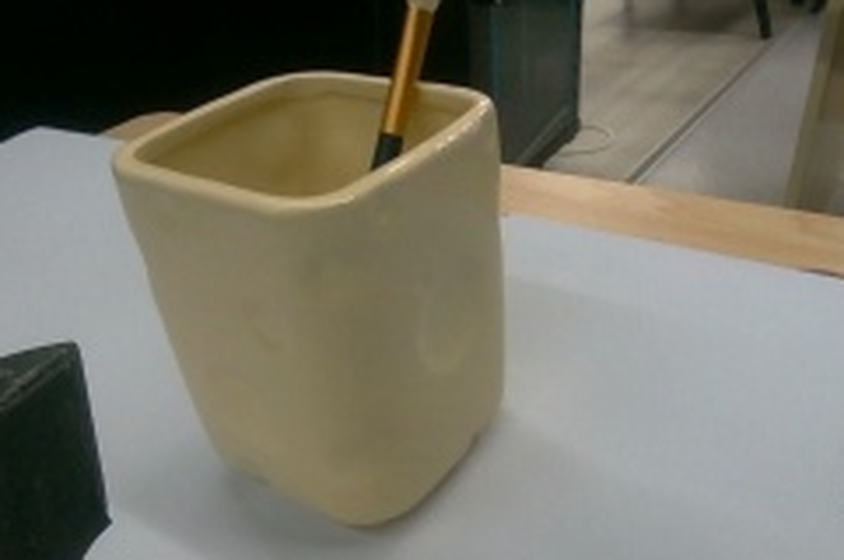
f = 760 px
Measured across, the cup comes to 10 cm.
